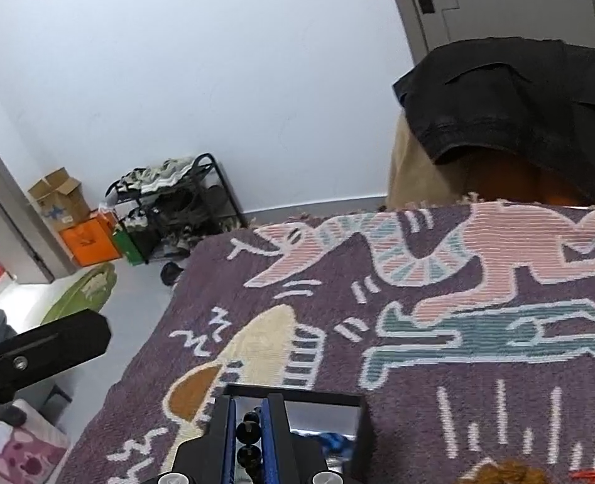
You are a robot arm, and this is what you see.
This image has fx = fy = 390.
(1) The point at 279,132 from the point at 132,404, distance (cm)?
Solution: About 156.8 centimeters
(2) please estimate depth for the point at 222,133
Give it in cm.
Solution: About 181.1 centimeters
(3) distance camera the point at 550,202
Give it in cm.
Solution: About 57.1 centimeters
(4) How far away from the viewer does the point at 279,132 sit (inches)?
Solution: About 68.9 inches
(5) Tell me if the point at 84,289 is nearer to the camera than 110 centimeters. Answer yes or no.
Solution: No
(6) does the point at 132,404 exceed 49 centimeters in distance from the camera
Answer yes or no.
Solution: No
